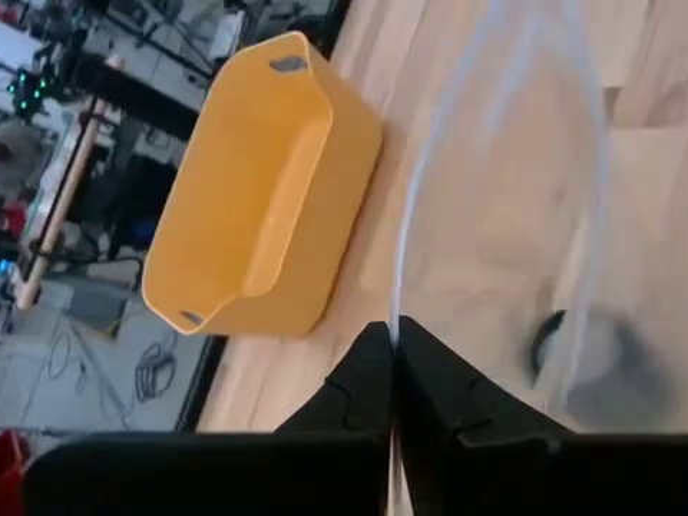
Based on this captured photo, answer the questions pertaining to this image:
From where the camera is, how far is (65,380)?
3.693m

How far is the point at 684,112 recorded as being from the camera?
27.4 cm

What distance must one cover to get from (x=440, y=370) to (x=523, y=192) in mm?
285

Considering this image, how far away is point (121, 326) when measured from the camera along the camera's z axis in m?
3.252

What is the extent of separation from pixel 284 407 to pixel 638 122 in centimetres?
36.9

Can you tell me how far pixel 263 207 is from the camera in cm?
55.4

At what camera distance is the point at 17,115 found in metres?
2.674

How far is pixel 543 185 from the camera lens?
32.1cm

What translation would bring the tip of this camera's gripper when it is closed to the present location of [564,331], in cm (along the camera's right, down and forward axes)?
(12.6, 2.5, 17.6)

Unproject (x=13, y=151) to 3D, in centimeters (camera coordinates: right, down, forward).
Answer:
(-216.3, -69.9, 300.3)

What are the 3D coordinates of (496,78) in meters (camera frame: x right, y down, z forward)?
(0.125, -0.147, 0.380)

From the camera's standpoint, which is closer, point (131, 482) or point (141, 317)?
point (131, 482)

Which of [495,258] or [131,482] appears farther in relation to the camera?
[495,258]

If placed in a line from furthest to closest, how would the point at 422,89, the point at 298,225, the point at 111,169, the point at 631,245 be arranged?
the point at 111,169 → the point at 422,89 → the point at 298,225 → the point at 631,245

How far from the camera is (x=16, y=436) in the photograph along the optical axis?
3142 mm

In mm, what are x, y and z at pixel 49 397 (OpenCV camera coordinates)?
(-2434, 1154, 3777)

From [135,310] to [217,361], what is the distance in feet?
9.520

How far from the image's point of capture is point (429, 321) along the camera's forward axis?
35.2 centimetres

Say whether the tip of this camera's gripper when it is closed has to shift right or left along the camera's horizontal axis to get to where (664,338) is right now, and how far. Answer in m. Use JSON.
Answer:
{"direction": "right", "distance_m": 0.162}

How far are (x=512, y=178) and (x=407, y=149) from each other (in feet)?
0.395

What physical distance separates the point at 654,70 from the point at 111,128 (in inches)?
102.99

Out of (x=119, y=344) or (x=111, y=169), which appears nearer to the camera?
(x=111, y=169)

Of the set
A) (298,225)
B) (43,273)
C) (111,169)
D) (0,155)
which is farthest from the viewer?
(0,155)

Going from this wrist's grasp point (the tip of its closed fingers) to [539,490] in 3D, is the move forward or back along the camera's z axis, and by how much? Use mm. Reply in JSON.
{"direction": "back", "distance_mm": 70}

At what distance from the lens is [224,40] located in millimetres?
2975

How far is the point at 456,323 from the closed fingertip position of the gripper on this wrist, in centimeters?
23.9

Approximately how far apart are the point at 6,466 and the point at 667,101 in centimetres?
368.0
